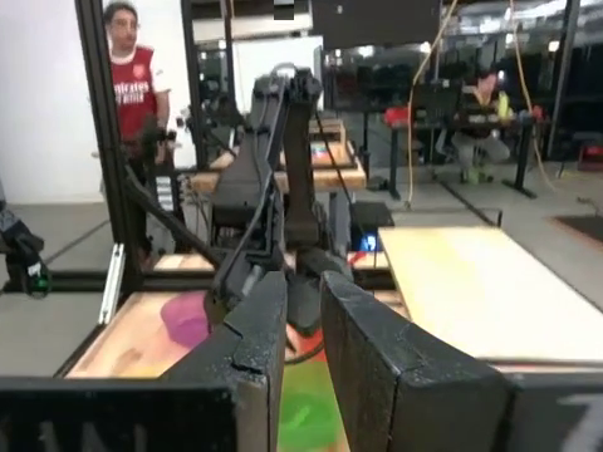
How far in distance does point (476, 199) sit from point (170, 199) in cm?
279.9

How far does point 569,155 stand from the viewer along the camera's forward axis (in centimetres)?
362.0

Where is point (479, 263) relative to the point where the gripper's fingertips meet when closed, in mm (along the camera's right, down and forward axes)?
(223, 29, 427)

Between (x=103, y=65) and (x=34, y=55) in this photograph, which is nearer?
(x=103, y=65)

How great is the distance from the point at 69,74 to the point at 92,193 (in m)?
0.966

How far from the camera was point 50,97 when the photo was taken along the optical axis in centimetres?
314.2

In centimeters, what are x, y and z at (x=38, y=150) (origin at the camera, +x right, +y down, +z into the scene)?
(-219.9, -63.7, 324.7)

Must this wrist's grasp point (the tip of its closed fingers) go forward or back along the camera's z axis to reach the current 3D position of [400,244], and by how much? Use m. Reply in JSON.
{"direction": "forward", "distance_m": 0.498}

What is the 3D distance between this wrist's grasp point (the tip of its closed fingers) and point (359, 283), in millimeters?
682

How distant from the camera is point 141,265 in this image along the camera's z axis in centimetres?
78.9

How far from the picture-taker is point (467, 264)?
538 mm

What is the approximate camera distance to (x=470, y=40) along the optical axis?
9.659 ft

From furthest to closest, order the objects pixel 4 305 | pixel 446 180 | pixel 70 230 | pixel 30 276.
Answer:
pixel 446 180 → pixel 70 230 → pixel 4 305 → pixel 30 276

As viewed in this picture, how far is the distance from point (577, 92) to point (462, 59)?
1174mm

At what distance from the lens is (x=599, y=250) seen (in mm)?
2568

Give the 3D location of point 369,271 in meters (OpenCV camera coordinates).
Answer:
(0.130, 0.088, 0.797)

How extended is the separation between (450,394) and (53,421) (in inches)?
1.68

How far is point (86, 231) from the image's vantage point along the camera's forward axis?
2.862 meters

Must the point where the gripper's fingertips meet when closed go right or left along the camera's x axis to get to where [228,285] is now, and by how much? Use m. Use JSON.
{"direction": "left", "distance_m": 0.073}

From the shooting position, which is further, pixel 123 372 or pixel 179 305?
pixel 179 305

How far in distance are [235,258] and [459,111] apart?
296.4 cm

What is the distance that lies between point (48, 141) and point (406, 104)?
2.856m

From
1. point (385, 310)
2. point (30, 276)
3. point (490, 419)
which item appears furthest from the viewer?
point (30, 276)

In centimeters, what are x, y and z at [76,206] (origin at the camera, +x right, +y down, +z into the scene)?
(-195.8, -17.0, 340.7)

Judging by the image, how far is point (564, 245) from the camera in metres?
2.640

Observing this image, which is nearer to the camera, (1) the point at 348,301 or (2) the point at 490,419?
(2) the point at 490,419

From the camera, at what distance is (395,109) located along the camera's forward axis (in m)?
2.951
